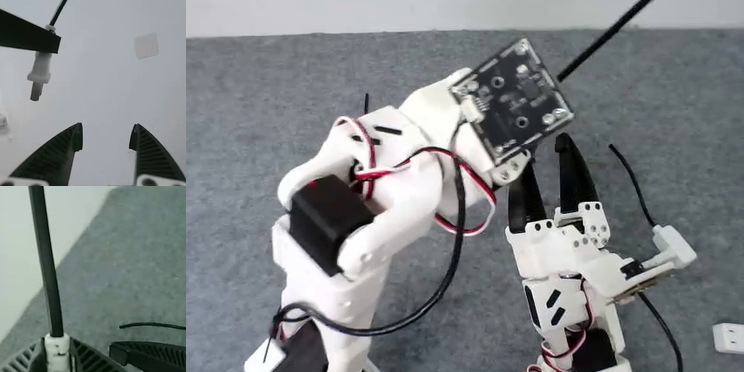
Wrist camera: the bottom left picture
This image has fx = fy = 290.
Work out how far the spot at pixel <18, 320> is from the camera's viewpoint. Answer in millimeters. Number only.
561
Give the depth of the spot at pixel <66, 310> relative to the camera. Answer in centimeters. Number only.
53.8
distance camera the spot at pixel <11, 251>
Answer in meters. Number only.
0.532
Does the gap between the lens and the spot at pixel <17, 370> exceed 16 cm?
No
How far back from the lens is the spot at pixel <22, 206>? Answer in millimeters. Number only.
532
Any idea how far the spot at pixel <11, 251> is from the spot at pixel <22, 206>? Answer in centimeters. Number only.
8.3
